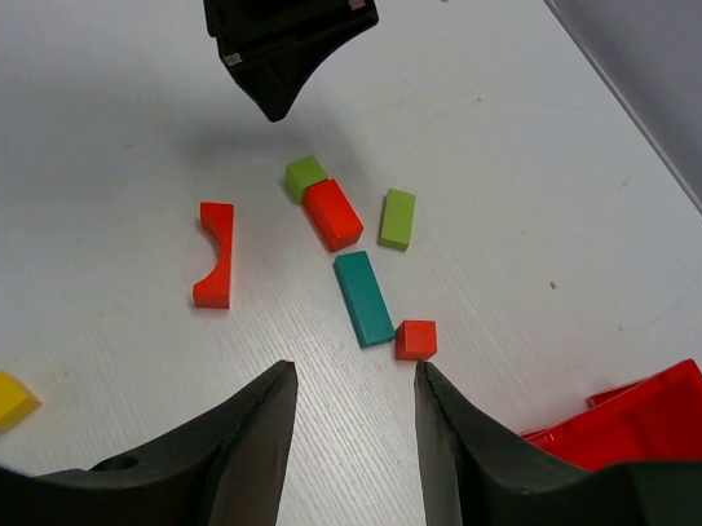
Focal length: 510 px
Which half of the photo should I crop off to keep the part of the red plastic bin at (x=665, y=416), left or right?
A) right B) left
B) left
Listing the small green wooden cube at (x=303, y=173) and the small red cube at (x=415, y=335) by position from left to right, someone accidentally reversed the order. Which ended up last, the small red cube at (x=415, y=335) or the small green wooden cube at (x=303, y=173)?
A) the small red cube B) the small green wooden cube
B) the small green wooden cube
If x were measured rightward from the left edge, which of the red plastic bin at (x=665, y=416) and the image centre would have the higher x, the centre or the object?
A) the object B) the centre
A) the object
